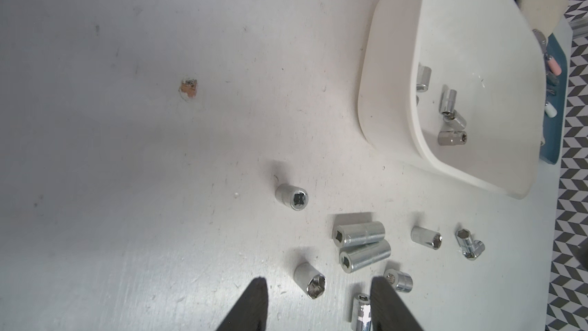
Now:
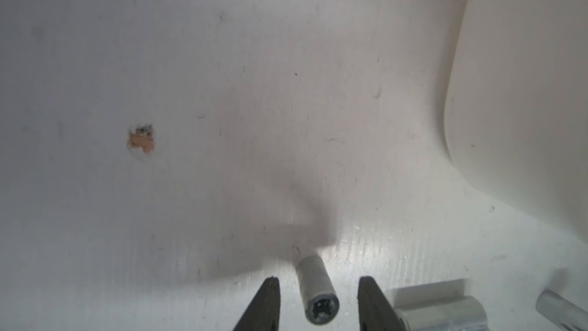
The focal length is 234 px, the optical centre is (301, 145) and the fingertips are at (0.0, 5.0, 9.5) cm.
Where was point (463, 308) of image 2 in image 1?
[373, 225]
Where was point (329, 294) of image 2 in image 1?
[303, 191]
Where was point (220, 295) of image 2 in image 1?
[225, 205]
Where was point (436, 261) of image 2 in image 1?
[356, 197]
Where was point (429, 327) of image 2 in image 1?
[355, 233]
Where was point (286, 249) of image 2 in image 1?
[270, 177]
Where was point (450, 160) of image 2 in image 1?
[361, 134]
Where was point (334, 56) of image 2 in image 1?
[302, 64]
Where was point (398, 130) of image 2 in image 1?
[335, 112]
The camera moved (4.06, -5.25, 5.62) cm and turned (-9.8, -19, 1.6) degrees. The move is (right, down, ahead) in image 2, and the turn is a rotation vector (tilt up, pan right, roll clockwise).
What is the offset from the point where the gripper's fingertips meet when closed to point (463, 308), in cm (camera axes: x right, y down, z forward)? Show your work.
In image 1: (373, 225)
Lens distortion: small
With the camera's turn undone = (373, 225) rotated by (9.8, 19, -1.6) degrees = (468, 189)
Shift in y = 189 − 308 = -119 px
Pixels from centre = 189 − 145 = 44 px
Depth = (focal length × move down − pixels from centre × move ahead) / shift = (234 × (-5.25) − 44 × 5.62) / (-119) = (-1228.5 − 247.28) / (-119) = -1475.78 / (-119) = 12.4 cm
Right of the camera ≈ 8.6 cm
Down from the camera ≈ 8.1 cm
From the fingertips = (right, down, depth) − fingertips = (8.6, 8.1, 12.4) − (0.0, 5.0, 9.5) = (8.6, 3.1, 2.9) cm
Between the fingers? no
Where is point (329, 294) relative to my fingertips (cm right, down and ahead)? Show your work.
In image 1: (303, 191)
Lens distortion: small
With the camera's turn undone = (303, 191) rotated by (9.8, 19, -1.6) degrees = (384, 150)
Shift in y = 150 − 294 = -144 px
Pixels from centre = 150 − 145 = 5 px
Depth = (focal length × move down − pixels from centre × move ahead) / shift = (234 × (-5.25) − 5 × 5.62) / (-144) = (-1228.5 − 28.1) / (-144) = -1256.6 / (-144) = 8.7 cm
Right of the camera ≈ 1.0 cm
Down from the camera ≈ 5.2 cm
From the fingertips = (right, down, depth) − fingertips = (1.0, 5.2, 8.7) − (0.0, 5.0, 9.5) = (1.0, 0.2, -0.8) cm
Between the fingers? yes
